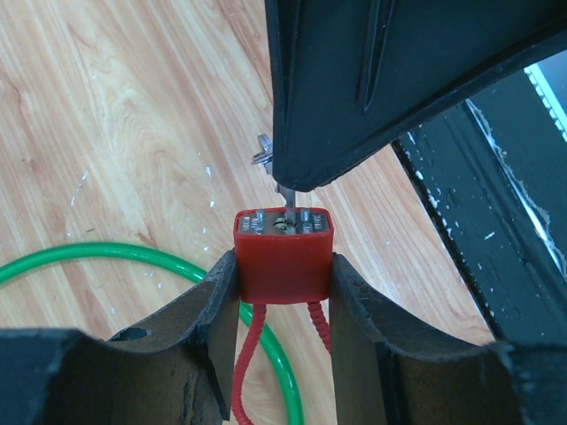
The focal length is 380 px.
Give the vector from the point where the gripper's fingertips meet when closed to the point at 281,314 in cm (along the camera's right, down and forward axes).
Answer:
(-0.3, 5.9, 14.2)

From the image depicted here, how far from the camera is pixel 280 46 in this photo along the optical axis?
0.09 m

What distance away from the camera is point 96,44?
315 mm

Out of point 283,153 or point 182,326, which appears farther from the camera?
point 283,153

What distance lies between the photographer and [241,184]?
301 millimetres

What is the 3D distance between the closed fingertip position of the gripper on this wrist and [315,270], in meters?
0.02

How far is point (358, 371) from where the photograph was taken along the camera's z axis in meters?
0.08

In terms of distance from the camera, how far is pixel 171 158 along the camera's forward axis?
0.999 feet

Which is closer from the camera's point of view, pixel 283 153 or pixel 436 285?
pixel 283 153

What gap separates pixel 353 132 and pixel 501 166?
9.80 inches

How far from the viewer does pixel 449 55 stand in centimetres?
8.1

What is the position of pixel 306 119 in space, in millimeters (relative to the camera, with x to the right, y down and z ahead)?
(6, -25, 103)

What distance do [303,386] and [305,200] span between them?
5.55 inches

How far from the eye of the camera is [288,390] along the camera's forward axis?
0.904 ft

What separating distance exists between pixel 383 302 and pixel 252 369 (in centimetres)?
22.0

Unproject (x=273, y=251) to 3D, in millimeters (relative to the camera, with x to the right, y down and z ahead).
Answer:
(-3, 13, 124)

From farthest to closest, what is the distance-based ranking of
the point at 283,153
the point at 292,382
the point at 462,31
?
the point at 292,382, the point at 283,153, the point at 462,31

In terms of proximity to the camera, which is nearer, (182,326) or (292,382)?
(182,326)

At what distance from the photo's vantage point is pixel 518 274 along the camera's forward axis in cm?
29.0

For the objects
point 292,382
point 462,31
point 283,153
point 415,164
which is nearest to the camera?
point 462,31

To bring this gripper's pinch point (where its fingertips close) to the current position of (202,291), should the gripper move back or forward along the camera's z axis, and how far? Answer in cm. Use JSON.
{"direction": "back", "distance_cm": 4.7}

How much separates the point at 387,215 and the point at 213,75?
7.02 inches

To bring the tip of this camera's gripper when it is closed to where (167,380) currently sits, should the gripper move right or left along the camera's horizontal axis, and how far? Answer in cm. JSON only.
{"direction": "left", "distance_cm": 1.7}

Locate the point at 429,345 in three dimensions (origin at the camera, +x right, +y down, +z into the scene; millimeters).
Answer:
(26, 24, 67)

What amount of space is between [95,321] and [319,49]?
28.2 centimetres

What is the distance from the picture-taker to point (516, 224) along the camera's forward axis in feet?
0.96

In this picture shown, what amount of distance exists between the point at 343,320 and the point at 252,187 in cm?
20.7
